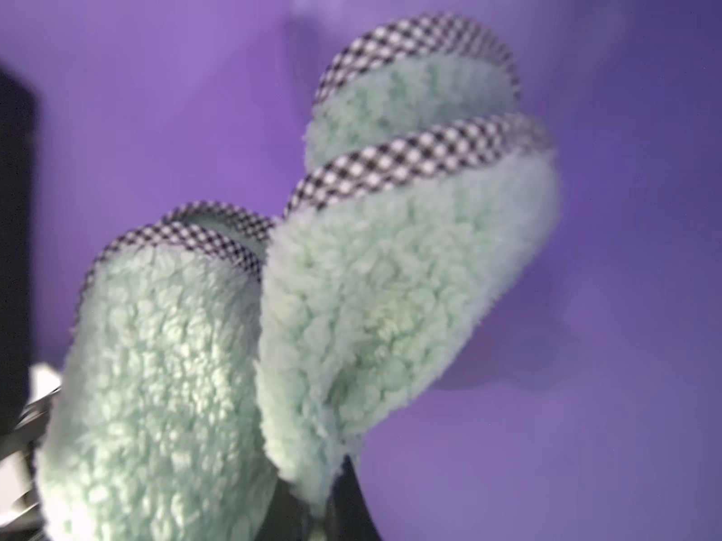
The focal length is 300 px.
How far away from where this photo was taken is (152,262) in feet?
0.234

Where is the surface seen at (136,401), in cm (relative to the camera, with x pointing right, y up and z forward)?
(-5.5, -3.0, 6.8)

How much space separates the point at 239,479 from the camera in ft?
0.251

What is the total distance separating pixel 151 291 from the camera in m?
0.070

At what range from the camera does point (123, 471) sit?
0.213ft

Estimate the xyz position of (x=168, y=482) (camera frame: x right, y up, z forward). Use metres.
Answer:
(-0.047, -0.048, 0.068)

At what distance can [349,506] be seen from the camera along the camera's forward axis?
2.54 inches

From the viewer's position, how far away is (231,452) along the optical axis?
76mm

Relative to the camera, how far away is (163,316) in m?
0.070

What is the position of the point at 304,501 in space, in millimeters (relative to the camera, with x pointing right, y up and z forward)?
(-13, -47, 65)

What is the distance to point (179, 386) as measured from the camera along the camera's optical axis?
0.071 meters

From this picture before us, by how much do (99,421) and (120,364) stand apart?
1.3cm

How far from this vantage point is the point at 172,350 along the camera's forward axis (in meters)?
0.071

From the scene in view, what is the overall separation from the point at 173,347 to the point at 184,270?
0.061 ft
